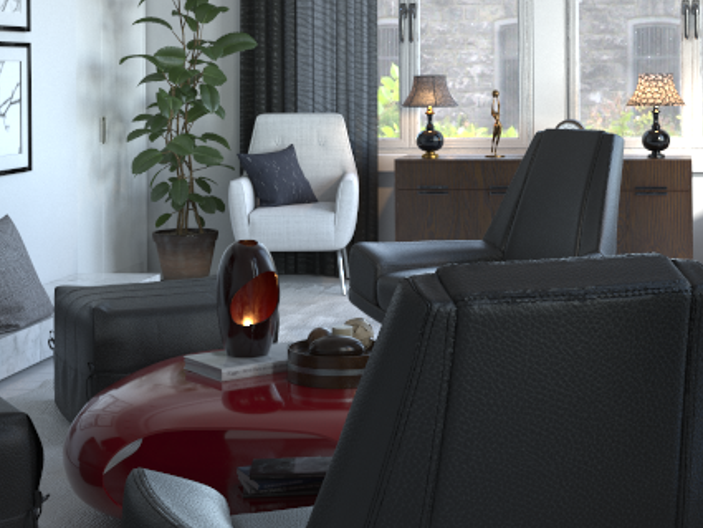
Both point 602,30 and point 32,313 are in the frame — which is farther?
point 602,30

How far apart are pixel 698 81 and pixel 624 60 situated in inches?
15.1

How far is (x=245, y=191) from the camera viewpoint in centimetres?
680

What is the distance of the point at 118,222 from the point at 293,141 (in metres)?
0.96

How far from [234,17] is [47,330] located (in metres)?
2.66

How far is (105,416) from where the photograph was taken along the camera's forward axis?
3383 mm

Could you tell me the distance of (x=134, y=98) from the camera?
7.54 m

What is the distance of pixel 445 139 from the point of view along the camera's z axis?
291 inches

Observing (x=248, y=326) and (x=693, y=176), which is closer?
(x=248, y=326)

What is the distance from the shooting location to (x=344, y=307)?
6.45m

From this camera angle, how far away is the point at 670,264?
165 centimetres

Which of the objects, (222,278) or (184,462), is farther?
(184,462)

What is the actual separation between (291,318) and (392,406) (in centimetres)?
462

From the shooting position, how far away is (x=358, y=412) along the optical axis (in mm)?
1649

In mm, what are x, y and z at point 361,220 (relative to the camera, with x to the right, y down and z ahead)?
(51, -218, 7415)

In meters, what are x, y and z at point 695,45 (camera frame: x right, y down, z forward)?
(1.69, -1.07, 7.06)

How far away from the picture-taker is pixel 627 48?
23.5 ft

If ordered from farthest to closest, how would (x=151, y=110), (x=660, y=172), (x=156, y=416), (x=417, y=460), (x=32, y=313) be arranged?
(x=151, y=110) → (x=660, y=172) → (x=32, y=313) → (x=156, y=416) → (x=417, y=460)

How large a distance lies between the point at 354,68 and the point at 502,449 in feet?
19.1

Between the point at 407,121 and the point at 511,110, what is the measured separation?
533 millimetres

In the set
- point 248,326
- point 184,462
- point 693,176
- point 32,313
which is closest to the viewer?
point 248,326

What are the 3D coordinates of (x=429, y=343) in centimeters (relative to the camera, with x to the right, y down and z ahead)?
(8, 8, 156)

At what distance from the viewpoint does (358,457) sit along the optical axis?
1.65 metres
